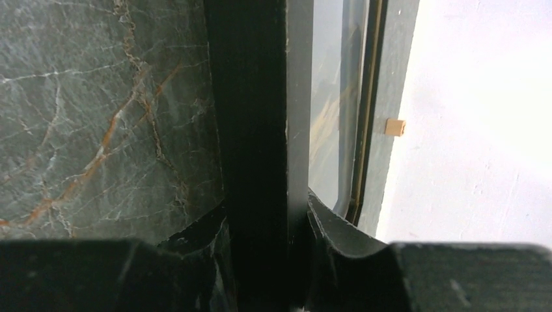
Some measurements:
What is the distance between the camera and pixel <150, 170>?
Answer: Around 0.140 meters
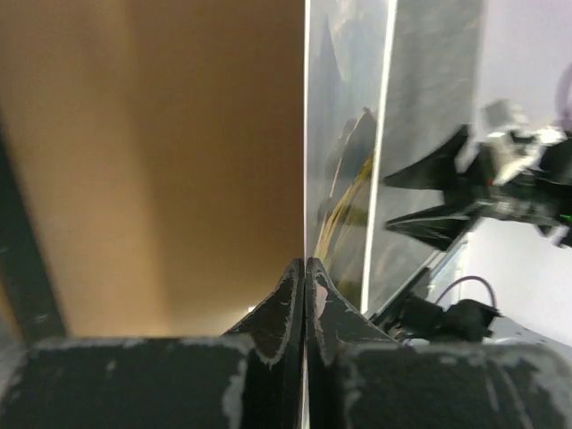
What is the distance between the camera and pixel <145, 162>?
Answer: Around 0.262 meters
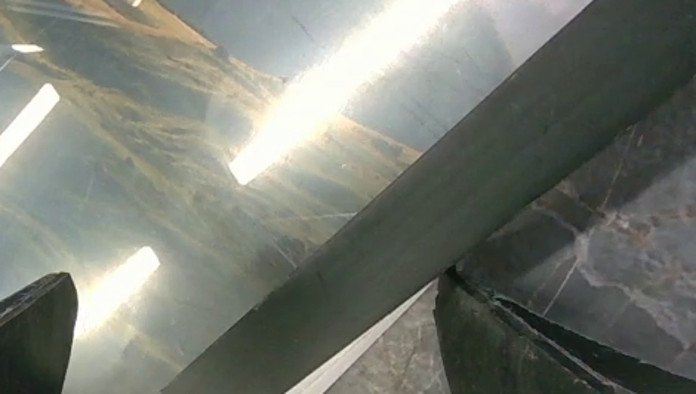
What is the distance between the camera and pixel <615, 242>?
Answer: Around 0.142 meters
